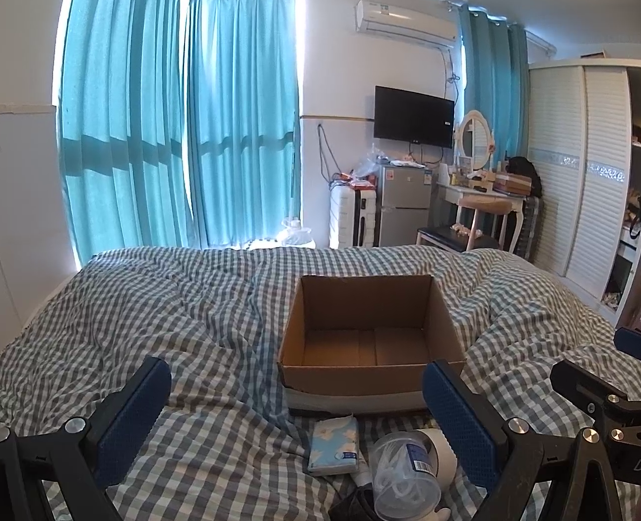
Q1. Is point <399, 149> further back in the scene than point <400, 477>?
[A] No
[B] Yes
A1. B

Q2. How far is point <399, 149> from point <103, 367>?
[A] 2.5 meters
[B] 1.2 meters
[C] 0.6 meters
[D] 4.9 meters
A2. A

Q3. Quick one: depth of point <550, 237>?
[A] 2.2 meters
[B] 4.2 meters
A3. A

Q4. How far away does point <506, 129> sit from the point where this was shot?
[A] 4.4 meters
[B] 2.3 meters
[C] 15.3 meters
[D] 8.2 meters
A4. B

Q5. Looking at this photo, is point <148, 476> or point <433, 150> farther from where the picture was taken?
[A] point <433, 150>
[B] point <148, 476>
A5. A

